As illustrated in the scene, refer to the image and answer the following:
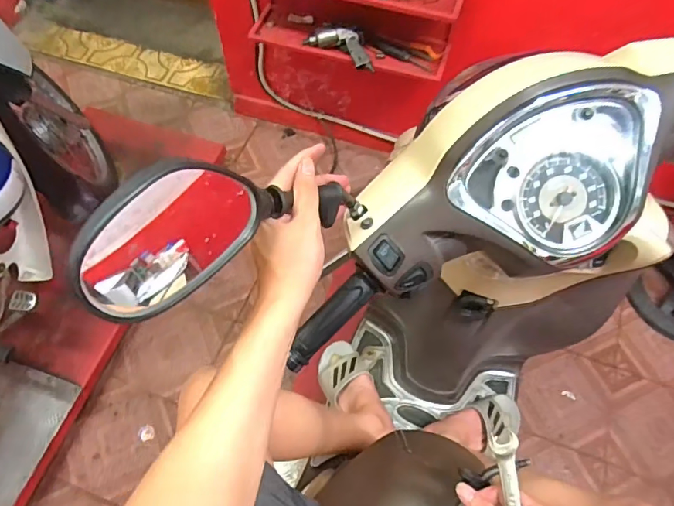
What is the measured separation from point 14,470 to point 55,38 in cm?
189.9

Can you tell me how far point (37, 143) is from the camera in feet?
4.262

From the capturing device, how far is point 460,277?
824 millimetres

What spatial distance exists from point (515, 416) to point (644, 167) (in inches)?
29.69

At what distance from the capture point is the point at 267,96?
1.916 meters

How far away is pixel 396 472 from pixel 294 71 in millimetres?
1565

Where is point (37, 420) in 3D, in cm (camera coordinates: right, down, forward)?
(-82.8, 46.3, 132.6)

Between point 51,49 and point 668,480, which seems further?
point 51,49

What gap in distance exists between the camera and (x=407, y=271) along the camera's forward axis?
47.7cm

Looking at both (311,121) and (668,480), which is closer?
(668,480)

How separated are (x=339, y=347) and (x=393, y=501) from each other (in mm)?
541

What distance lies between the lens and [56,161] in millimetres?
1366

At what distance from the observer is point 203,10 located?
2.173 m

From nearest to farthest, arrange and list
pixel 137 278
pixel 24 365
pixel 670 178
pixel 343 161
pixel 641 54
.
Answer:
pixel 641 54
pixel 137 278
pixel 24 365
pixel 670 178
pixel 343 161

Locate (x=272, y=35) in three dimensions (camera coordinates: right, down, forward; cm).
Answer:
(-20.5, -69.3, 152.6)

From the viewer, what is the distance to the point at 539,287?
2.506 feet

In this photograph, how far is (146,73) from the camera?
218.4 cm

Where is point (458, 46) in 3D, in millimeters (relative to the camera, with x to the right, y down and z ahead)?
(382, -646, 1503)

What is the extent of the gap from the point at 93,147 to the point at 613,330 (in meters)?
1.890

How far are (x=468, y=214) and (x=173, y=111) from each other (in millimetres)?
1891

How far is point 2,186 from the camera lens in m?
1.005

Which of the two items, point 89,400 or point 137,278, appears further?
point 89,400

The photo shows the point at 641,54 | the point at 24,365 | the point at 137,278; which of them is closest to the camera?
the point at 641,54
